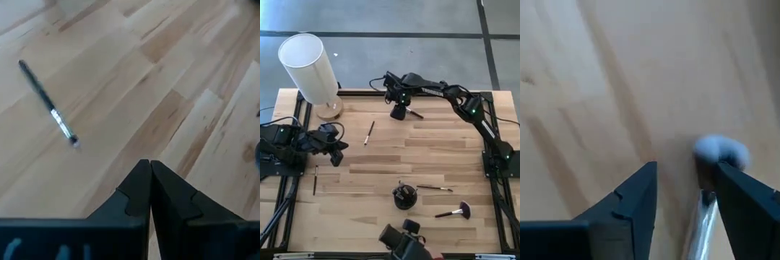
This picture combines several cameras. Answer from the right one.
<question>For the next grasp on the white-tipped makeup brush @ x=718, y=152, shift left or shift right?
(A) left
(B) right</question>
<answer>(B) right</answer>
